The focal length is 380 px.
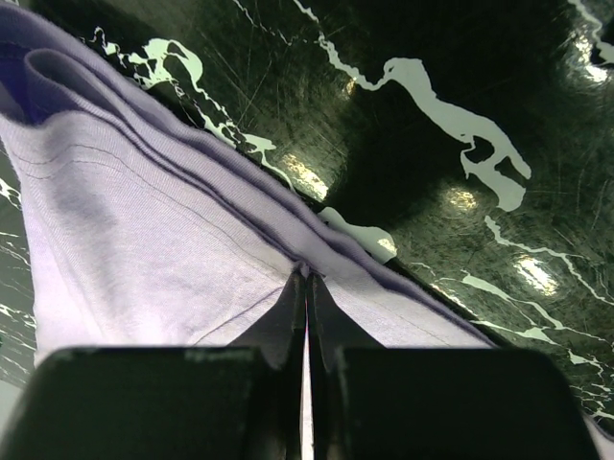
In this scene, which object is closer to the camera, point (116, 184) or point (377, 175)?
point (377, 175)

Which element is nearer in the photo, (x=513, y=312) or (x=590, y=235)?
(x=590, y=235)

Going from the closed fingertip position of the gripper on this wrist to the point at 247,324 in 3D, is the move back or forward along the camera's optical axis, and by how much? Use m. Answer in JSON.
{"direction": "forward", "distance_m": 0.036}

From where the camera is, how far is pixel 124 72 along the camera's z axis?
11.0 centimetres

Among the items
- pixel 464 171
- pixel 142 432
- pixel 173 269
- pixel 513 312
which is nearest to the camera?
pixel 142 432

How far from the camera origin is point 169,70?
0.105 metres

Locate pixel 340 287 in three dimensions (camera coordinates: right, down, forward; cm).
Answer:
(1.1, 2.0, 14.1)

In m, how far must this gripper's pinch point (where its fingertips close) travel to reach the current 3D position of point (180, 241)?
0.054

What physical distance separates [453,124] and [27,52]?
12.4 centimetres

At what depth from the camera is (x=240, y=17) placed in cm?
8.9

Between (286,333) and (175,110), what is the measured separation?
0.076m

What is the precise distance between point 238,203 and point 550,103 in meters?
0.092

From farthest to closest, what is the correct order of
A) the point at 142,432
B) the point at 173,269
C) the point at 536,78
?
the point at 173,269 > the point at 536,78 > the point at 142,432

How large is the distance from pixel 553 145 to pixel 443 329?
0.267 ft

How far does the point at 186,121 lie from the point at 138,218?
0.055 meters

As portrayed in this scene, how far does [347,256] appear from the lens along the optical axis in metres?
0.131

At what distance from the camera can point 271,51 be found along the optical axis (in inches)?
3.62

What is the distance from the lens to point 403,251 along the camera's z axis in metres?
0.126

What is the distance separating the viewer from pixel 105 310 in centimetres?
22.0

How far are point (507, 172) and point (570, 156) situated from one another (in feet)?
0.045

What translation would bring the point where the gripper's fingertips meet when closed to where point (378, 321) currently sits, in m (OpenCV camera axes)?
(0.029, 0.016, 0.003)

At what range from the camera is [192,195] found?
5.16 inches

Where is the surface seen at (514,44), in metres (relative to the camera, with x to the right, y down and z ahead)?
(0.041, -0.038, 0.075)

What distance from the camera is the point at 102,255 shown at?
0.178 metres

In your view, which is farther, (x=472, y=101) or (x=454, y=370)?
(x=472, y=101)

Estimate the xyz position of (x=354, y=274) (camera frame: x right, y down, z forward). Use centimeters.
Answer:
(1.6, 1.4, 13.4)

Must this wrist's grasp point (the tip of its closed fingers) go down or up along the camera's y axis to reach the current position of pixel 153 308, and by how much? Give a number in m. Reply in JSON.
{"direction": "down", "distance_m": 0.021}
